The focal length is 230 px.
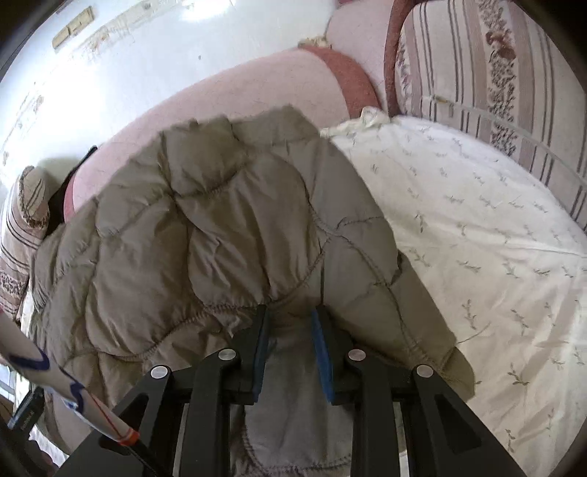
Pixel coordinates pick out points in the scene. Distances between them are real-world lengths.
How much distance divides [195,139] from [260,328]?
163 millimetres

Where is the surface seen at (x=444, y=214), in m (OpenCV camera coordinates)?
(0.170, -0.042, 0.201)

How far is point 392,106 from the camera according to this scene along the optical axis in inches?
15.81

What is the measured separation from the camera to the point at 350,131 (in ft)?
1.222

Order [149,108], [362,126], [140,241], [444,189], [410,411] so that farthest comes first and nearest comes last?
1. [149,108]
2. [362,126]
3. [444,189]
4. [140,241]
5. [410,411]

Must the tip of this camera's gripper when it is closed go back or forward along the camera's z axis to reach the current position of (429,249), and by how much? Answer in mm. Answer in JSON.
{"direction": "forward", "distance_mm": 51}

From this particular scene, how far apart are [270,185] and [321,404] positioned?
13.6cm

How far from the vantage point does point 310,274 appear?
119 mm

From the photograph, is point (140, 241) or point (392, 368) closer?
point (392, 368)

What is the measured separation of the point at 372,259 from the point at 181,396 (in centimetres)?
10.0

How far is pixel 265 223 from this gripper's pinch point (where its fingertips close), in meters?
0.058

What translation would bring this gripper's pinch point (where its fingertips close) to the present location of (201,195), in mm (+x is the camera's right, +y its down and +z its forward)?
(-67, -79, 26)

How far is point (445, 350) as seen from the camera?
0.086 metres

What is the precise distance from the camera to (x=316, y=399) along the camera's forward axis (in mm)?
90

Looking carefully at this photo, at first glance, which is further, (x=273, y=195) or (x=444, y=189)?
(x=444, y=189)

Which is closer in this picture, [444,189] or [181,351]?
[181,351]

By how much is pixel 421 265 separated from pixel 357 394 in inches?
5.86

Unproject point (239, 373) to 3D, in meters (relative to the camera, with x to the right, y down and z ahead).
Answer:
(-0.017, 0.042, 0.068)

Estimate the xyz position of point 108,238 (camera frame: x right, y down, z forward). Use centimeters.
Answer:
(-15.0, -1.1, 14.1)

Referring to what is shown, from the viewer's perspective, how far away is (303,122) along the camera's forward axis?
0.179 metres

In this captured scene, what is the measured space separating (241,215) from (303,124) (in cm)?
10.5

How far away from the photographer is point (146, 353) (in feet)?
0.350

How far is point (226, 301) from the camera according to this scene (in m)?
0.123

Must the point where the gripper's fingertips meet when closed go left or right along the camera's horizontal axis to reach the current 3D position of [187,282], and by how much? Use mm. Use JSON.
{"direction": "left", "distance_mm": 64}

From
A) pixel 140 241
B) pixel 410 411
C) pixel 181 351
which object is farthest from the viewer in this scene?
pixel 140 241

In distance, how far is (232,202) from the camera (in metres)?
0.148

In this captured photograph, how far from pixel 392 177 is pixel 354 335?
0.786ft
